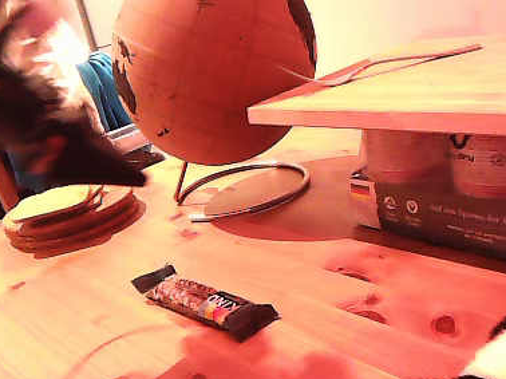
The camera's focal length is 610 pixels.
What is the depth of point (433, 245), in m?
0.584
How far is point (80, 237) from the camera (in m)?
0.807
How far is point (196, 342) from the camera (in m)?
0.518
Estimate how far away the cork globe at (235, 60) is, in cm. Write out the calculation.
Real size ≈ 23.6 cm
Opposite edges: (114, 60), (315, 60)
Size in the image = 315 − 114 = 201 px
Distance from the camera = focal length × real size / size in the image = 610 × 23.6 / 201 = 71.6 cm
